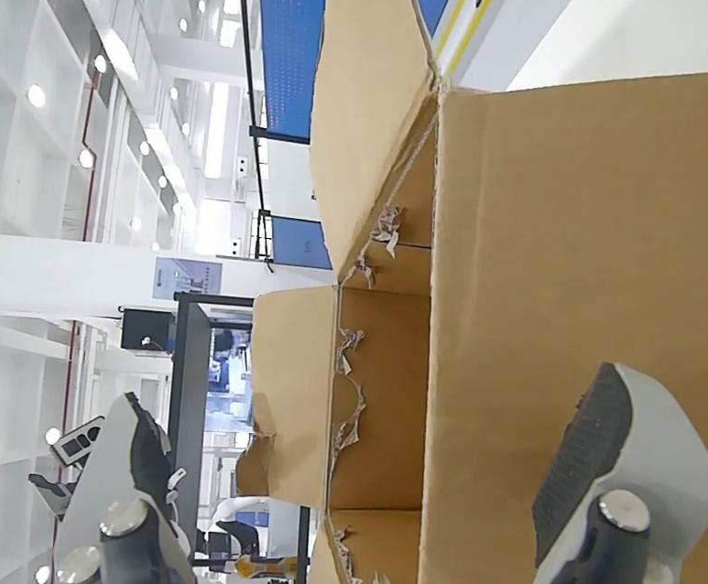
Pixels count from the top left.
[INFO] the point at [542, 178] distance from lens (mm): 148
[INFO] distance camera to the point at [5, 277] (mm): 4100
[INFO] which nearer the point at [120, 530] vs the point at [201, 278]: point at [120, 530]
[INFO] the point at [563, 466] distance from lens (mm): 85
